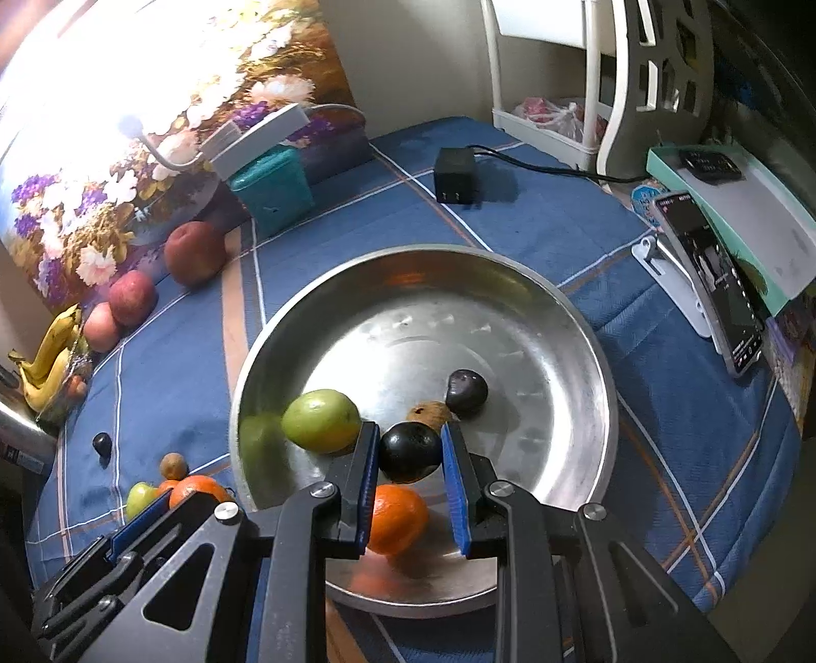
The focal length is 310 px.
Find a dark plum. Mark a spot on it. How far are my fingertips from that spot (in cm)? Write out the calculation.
Where the fingertips would meet: at (409, 436), depth ≈ 12.9 cm
Dark plum: at (467, 390), depth ≈ 17.6 cm
Forward = object depth - fingertip depth = 17.6 - 12.9 = 4.7 cm
Right of the fingertips ≈ 3.4 cm
Down from the fingertips ≈ -1.4 cm
Straight-line distance = sqrt(forward^2 + right^2 + down^2) = sqrt(4.7^2 + 3.4^2 + (-1.4)^2) = 6.0 cm
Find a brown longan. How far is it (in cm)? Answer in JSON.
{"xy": [429, 411], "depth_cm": 16.9}
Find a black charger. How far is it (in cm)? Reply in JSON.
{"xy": [455, 174], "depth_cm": 26.1}
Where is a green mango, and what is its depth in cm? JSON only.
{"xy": [322, 421], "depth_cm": 16.5}
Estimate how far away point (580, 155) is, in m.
0.33
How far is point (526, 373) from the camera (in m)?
0.19
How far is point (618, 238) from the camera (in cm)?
23.8
